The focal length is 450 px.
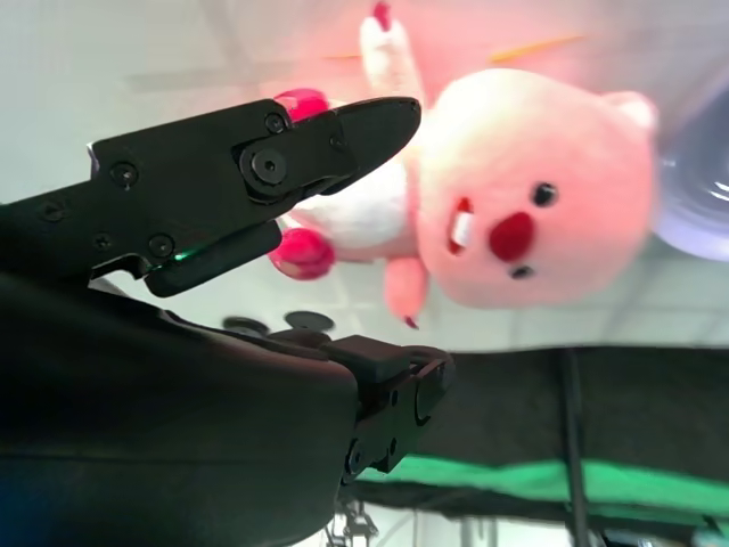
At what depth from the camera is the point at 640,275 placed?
36.7 cm

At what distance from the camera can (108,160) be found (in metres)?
0.07

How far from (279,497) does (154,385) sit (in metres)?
0.03

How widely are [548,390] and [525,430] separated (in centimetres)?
7.6

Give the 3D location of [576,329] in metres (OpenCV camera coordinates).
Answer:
(0.222, 0.056, 0.475)

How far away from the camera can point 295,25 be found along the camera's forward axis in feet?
0.69

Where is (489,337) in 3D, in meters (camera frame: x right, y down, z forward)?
(0.136, 0.068, 0.504)

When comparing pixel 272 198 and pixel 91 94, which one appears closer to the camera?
pixel 272 198

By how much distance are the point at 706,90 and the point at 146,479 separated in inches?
11.24

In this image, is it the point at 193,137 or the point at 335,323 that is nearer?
the point at 193,137

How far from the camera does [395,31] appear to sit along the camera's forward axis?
8.03 inches

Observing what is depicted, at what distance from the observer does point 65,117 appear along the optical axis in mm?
272

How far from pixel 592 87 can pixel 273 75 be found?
0.17 m

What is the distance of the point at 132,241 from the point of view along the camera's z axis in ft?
0.23

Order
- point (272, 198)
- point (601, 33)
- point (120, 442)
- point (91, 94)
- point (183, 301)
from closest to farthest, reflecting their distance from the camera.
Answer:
point (120, 442) → point (272, 198) → point (601, 33) → point (91, 94) → point (183, 301)

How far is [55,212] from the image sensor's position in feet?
0.21

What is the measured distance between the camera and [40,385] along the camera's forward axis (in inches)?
2.04

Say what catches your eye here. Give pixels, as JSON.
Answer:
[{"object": "doll", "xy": [534, 194]}]
